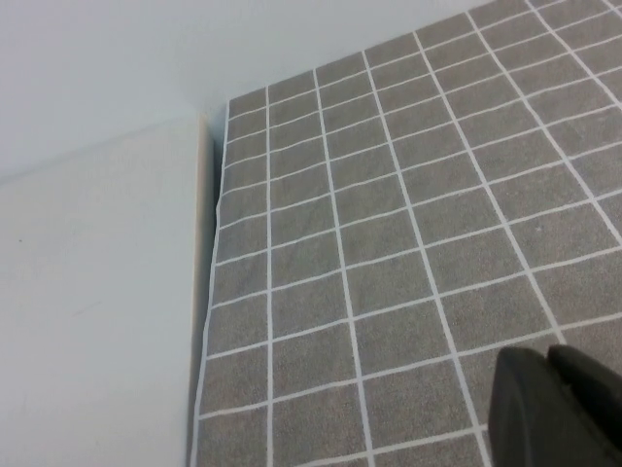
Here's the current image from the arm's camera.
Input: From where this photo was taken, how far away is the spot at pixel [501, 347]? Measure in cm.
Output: 29.5 centimetres from the camera.
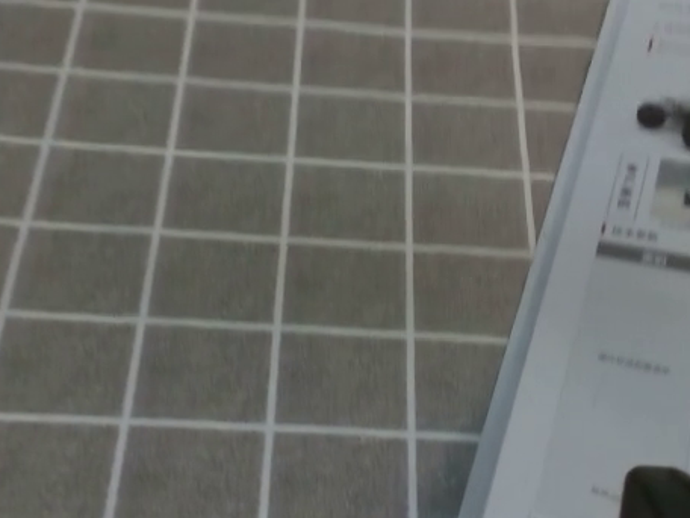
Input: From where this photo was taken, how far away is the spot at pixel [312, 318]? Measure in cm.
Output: 34.4 centimetres from the camera.
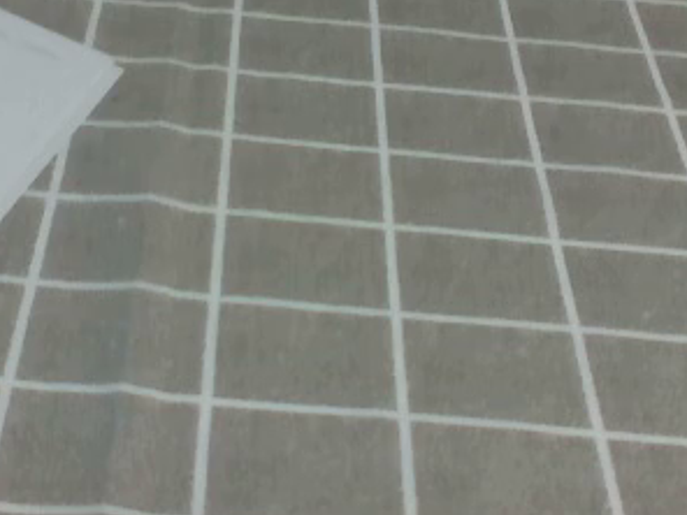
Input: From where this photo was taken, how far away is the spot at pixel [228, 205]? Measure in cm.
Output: 39.8 centimetres from the camera.
